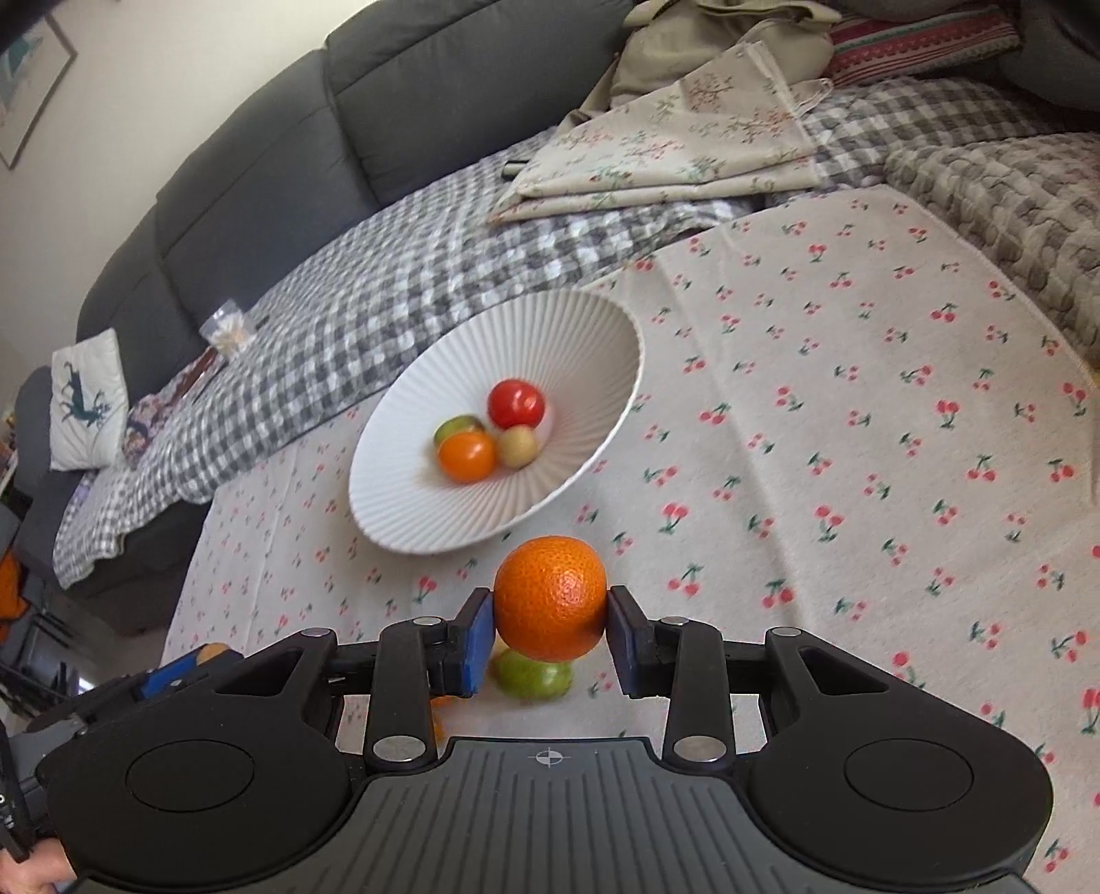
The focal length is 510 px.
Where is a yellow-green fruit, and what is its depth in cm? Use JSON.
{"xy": [517, 445], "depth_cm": 30.0}
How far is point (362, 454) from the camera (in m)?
0.349
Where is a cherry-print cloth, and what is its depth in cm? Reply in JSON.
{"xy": [853, 448], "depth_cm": 21.9}
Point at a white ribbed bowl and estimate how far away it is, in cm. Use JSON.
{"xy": [575, 346], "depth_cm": 33.2}
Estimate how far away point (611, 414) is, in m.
0.264
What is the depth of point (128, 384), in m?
1.018
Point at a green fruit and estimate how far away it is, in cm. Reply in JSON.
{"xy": [464, 423], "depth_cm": 33.1}
